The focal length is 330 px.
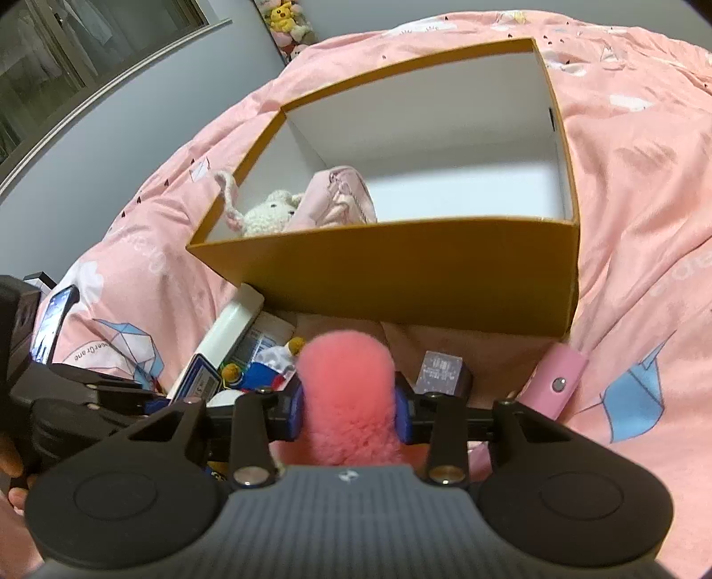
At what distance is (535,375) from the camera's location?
154mm

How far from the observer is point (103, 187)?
3.569ft

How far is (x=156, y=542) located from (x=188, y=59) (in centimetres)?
198.4

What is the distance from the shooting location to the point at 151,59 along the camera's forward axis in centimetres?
109.6

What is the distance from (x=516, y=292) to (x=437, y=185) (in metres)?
0.188

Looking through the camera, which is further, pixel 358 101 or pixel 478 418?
pixel 358 101

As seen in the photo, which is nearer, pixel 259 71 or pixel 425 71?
pixel 425 71

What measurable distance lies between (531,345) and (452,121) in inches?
9.32

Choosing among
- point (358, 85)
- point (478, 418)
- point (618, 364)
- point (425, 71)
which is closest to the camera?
point (478, 418)

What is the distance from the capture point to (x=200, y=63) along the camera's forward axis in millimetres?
1337

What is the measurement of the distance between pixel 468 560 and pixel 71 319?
0.368 m

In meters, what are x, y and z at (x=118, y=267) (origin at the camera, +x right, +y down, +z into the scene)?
(-0.247, -0.035, 0.293)

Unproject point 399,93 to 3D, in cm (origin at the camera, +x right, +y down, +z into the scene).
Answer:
(5.1, -20.9, 28.9)

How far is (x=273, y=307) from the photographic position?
0.333 m

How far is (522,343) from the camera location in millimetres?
205

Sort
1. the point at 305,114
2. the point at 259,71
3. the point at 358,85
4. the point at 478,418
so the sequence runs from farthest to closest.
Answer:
the point at 259,71
the point at 305,114
the point at 358,85
the point at 478,418

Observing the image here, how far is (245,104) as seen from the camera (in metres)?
0.595

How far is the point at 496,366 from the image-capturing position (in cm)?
21.1

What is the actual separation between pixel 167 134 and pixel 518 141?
1615mm

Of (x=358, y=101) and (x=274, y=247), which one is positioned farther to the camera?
(x=358, y=101)

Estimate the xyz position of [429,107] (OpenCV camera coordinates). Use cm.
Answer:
(8.1, -19.6, 29.2)

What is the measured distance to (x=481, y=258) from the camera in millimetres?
152

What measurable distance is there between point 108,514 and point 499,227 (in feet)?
0.507
